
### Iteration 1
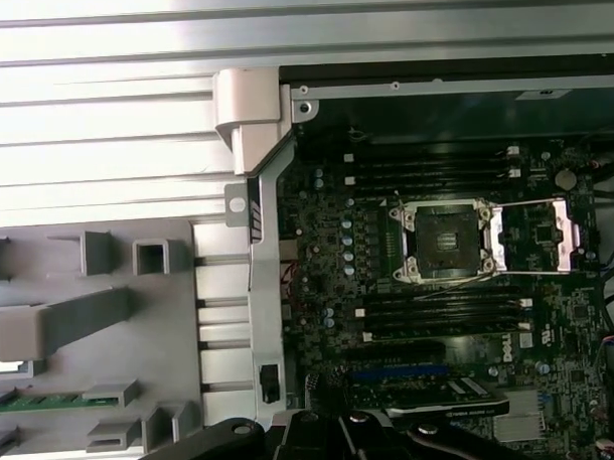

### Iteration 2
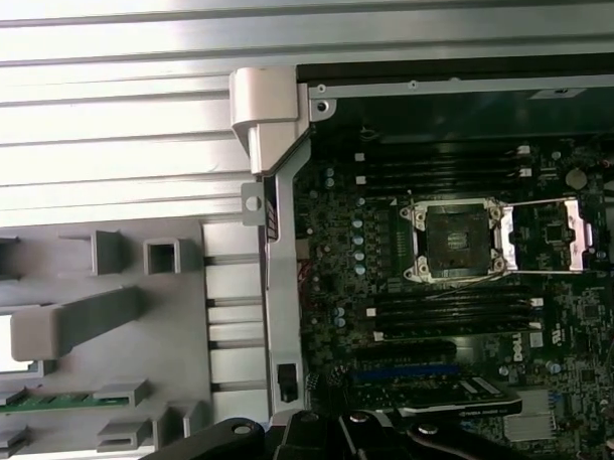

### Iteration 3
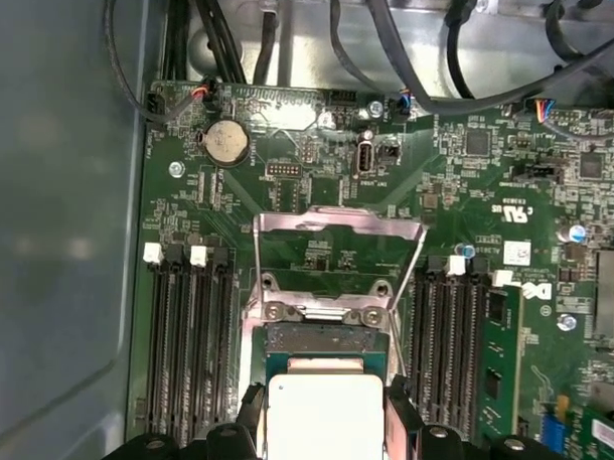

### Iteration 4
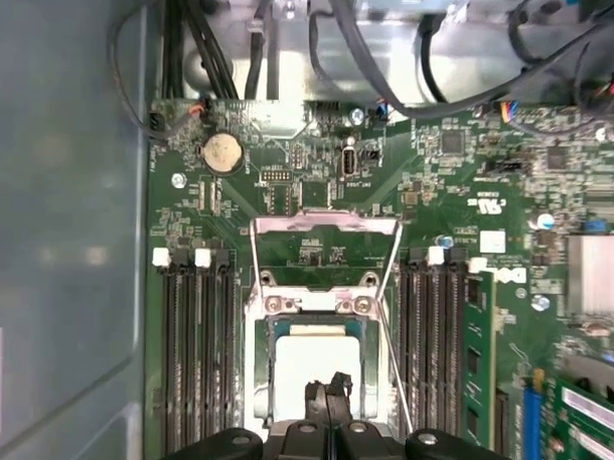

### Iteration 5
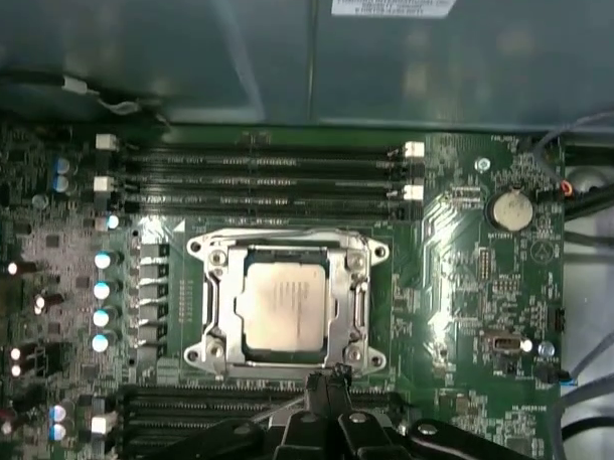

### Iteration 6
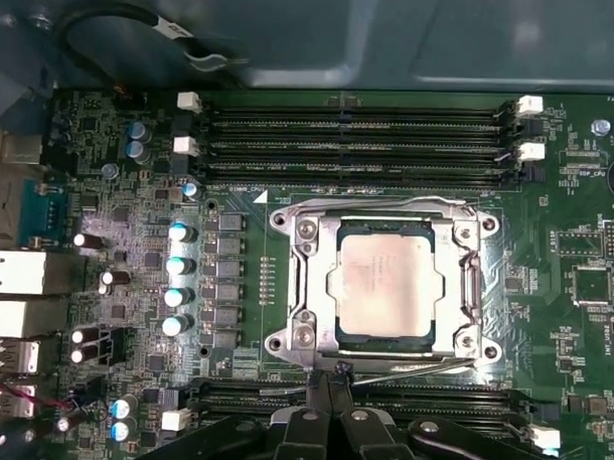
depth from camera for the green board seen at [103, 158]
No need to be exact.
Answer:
8 in
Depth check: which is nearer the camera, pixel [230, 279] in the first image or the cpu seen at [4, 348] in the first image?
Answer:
The cpu seen at [4, 348] in the first image
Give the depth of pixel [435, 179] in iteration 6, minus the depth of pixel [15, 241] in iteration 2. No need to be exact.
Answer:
-7 in
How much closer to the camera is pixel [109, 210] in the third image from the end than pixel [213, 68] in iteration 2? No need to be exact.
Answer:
8 in
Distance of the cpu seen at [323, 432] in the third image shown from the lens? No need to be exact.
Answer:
6 in
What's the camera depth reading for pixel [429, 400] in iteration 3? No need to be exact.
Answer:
7 in
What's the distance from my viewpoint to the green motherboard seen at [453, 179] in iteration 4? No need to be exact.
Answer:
9 in
